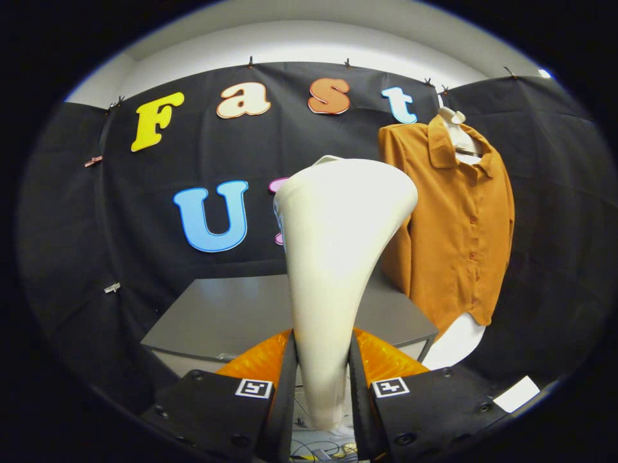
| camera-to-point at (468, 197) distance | 39.0cm |
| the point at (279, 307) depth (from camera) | 40.1cm |
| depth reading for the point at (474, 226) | 40.4cm |
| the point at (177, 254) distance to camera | 82.2cm |
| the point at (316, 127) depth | 84.5cm |
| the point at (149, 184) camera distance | 72.3cm |
